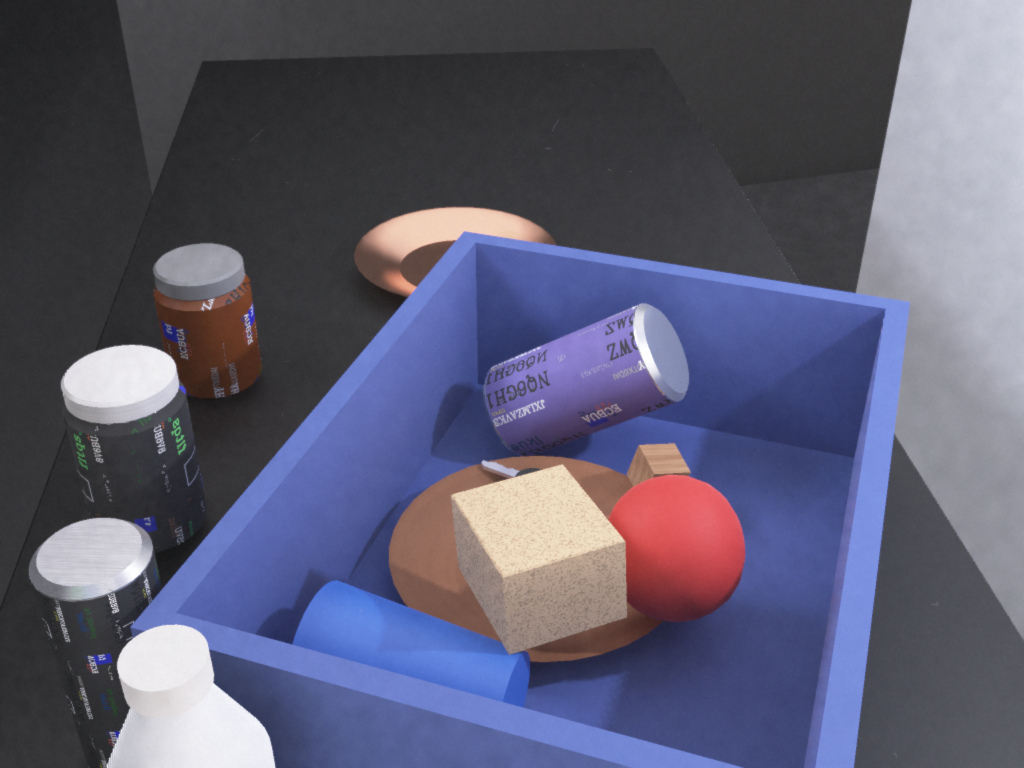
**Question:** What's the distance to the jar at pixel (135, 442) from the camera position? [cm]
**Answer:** 66.0 cm

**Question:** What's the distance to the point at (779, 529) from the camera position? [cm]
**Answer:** 72.9 cm

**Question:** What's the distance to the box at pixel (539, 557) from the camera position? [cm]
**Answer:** 54.8 cm

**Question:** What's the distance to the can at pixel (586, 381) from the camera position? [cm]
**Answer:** 72.4 cm

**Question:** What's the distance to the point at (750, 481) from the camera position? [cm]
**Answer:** 76.9 cm

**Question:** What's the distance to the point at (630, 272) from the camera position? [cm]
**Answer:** 77.1 cm

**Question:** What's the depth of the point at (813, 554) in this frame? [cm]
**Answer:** 71.0 cm

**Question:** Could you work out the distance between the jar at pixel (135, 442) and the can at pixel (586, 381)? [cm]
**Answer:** 27.0 cm

